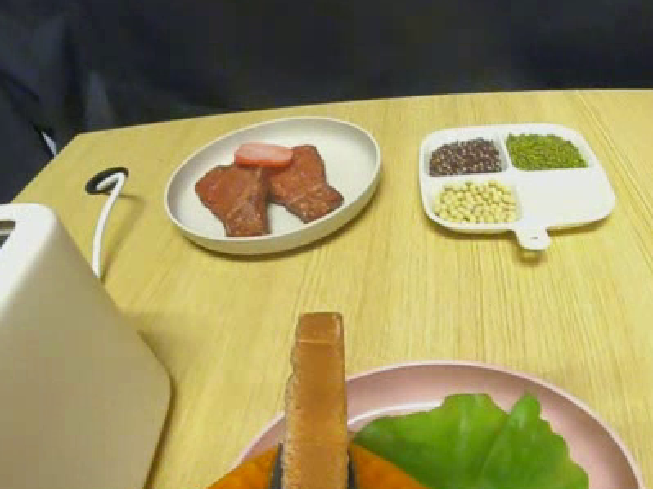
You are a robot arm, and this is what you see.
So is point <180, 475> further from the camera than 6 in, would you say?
Yes.

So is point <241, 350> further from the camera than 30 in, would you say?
No.

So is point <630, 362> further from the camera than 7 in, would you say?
Yes.

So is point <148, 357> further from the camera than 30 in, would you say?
No.

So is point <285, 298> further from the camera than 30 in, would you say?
No.

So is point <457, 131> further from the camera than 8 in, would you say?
Yes.

